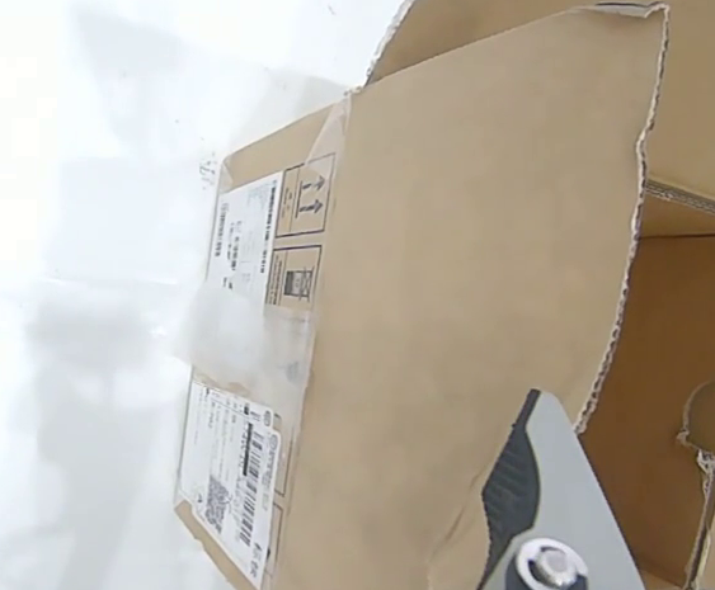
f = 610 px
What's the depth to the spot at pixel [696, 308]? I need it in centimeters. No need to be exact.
about 43 cm
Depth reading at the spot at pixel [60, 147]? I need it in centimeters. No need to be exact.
about 34 cm
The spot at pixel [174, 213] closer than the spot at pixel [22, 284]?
no
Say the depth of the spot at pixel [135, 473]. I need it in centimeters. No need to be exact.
about 37 cm
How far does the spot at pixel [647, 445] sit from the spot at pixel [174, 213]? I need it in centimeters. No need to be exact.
about 35 cm
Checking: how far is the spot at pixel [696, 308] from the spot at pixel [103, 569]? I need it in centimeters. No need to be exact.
about 42 cm
